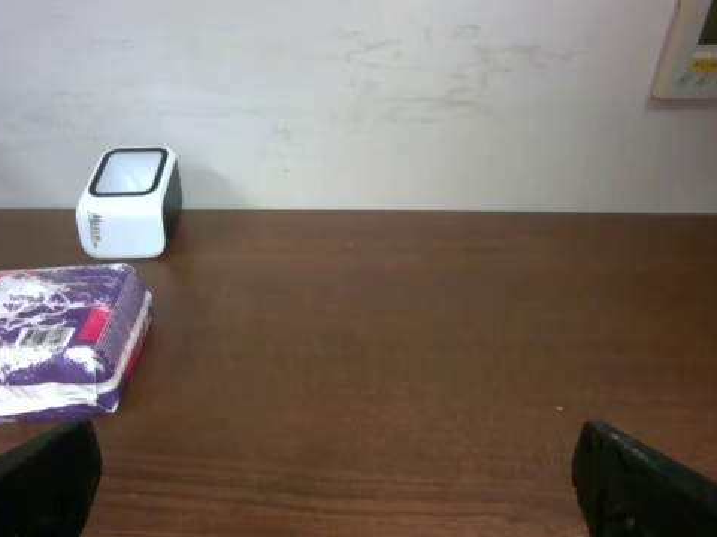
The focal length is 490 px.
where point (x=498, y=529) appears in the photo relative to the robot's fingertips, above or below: Below.
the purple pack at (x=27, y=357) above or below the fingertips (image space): Above.
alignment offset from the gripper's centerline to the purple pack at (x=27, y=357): Left by 19.1 cm, down by 10.4 cm.
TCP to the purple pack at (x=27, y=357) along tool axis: 17.5 cm.
